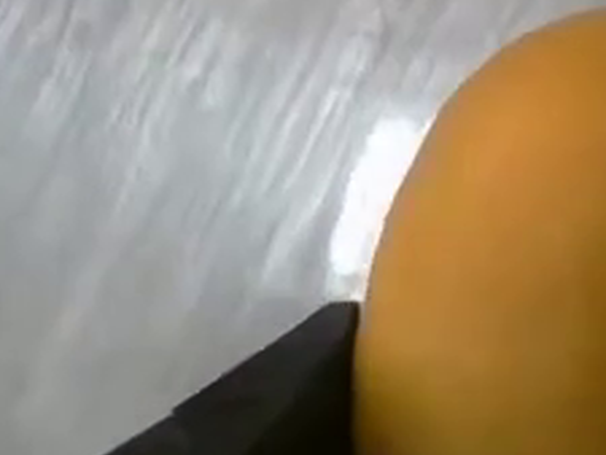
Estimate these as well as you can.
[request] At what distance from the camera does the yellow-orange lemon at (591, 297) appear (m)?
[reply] 0.075 meters.
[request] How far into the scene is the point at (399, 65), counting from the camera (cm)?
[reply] 13.7 centimeters.
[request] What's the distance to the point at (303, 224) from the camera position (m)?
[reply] 0.140 meters.
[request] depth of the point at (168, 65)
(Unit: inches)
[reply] 5.8 inches.
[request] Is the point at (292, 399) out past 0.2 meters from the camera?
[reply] No.
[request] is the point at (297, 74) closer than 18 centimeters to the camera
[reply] Yes.
